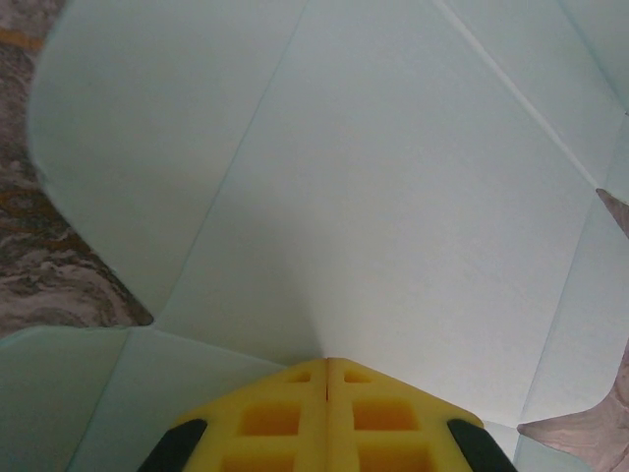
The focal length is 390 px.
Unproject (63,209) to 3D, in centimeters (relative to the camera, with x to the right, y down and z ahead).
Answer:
(-4.4, -0.5, 6.6)

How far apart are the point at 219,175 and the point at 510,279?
0.354 feet

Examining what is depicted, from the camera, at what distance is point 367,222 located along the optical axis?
0.100 meters

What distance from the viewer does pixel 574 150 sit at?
150 mm

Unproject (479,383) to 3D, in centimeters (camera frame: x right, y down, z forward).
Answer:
(5.5, 5.1, 13.2)

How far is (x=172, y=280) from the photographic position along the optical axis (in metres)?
0.076

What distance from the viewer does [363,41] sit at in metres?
0.094

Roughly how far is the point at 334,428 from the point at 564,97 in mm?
147

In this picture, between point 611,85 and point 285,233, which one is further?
point 611,85

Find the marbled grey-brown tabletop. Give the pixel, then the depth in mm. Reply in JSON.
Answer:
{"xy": [59, 265], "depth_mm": 66}

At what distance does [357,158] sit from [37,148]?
0.065 meters

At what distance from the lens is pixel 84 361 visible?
0.070 m

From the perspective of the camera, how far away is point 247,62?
0.080 metres

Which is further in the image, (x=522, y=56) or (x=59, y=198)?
(x=522, y=56)

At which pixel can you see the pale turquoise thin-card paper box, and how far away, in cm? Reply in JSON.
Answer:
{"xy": [393, 197], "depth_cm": 10.4}

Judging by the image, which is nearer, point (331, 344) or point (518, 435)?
point (331, 344)

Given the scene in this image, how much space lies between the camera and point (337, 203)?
0.095m

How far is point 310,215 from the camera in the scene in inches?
3.58

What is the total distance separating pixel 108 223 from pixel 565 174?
156mm
